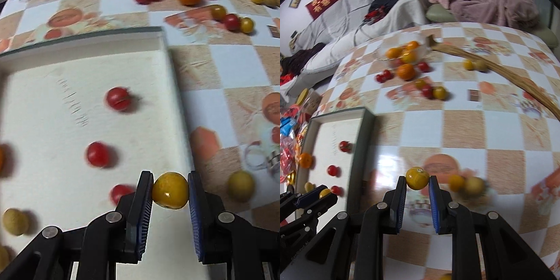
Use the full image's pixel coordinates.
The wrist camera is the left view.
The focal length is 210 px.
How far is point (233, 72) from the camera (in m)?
0.230
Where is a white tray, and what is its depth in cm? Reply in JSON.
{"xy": [59, 81], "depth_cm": 19.9}
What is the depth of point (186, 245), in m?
0.158
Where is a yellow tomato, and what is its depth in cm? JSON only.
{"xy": [170, 190], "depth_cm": 10.8}
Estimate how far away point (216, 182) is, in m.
0.184
